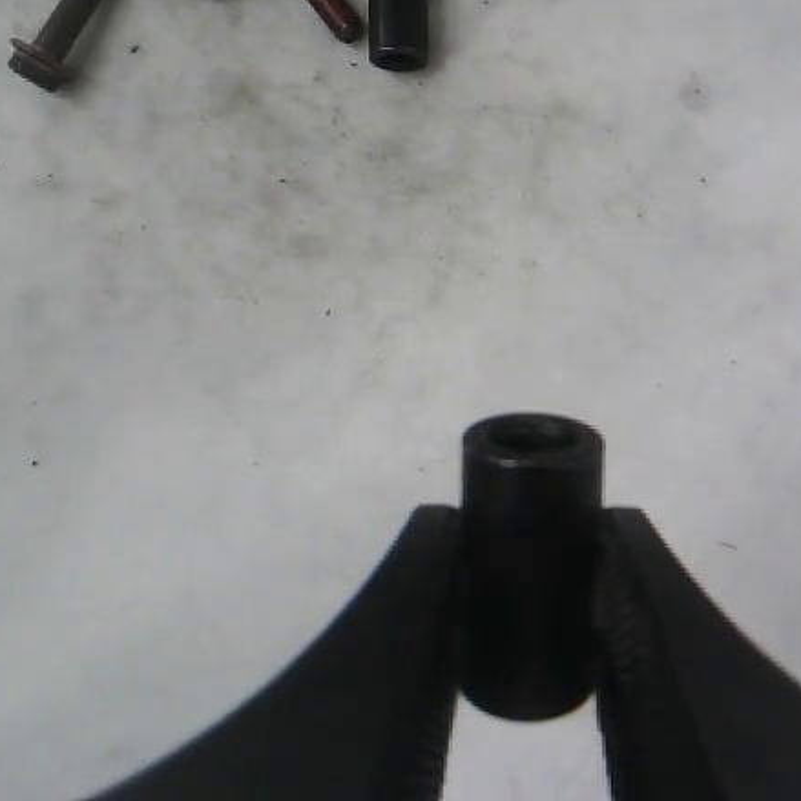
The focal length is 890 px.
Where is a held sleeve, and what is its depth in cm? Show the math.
Pixel: (528, 475)
Edge pixels: (528, 720), (533, 413)
Size in pixels = sqrt((533 - 528)**2 + (720 - 413)**2) = 307 px
True size ~ 3.7 cm
Depth = focal length * true size / size in pixels = 890 * 3.7 / 307 = 10.7 cm
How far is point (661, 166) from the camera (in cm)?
26.5
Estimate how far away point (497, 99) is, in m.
0.276
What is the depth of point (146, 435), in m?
0.285
